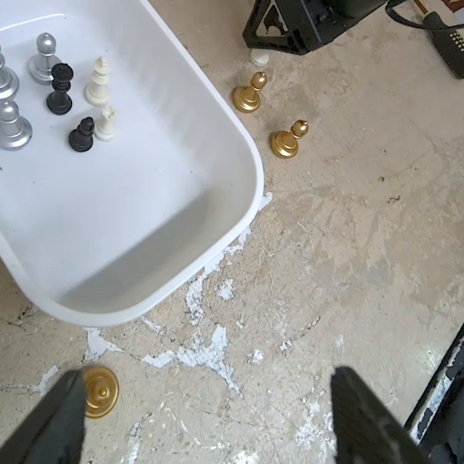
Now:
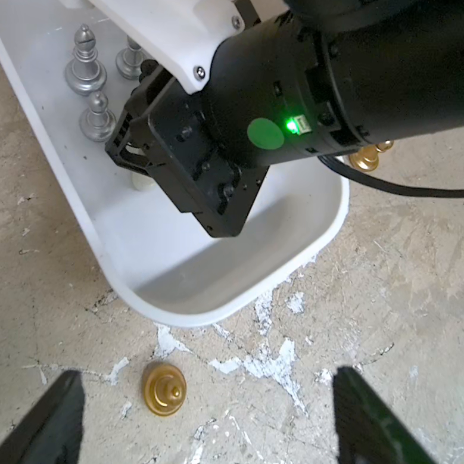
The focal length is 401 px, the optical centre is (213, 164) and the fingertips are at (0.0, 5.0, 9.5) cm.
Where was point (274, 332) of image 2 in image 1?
[206, 321]
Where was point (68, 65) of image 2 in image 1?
out of view
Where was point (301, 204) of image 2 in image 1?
[223, 194]
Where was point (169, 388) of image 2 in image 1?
[96, 390]
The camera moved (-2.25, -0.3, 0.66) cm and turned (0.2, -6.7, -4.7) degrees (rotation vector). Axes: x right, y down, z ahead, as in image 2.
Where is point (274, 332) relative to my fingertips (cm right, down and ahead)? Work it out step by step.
Same point in image 1: (206, 321)
Lens distortion: small
With the camera's turn undone = (206, 321) rotated by (-0.2, 6.7, 4.7) degrees = (240, 324)
Shift in x = 240 - 274 = -34 px
Pixels from centre = 240 - 213 = 27 px
Depth = (focal length · move right - pixels from centre · move ahead) / shift = (401 · (-2.25) - 27 · 0.66) / (-34) = (-902.25 - 17.82) / (-34) = -920.07 / (-34) = 27.1 cm
Right of the camera ≈ 4.2 cm
Down from the camera ≈ 10.6 cm
Offset = (right, down, depth) - fingertips = (4.2, 10.6, 27.1) - (0.0, 5.0, 9.5) = (4.2, 5.6, 17.6) cm
Is that point where the fingertips would close? no
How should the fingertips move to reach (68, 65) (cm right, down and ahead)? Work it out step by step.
Same point in image 1: out of view, so can't triangulate
Depth ≈ 29.3 cm
Right of the camera ≈ -10.6 cm
Down from the camera ≈ -6.8 cm
Offset = (right, down, depth) - fingertips = (-10.6, -6.8, 29.3) - (0.0, 5.0, 9.5) = (-10.6, -11.8, 19.8) cm
Is that point where the fingertips would close? no
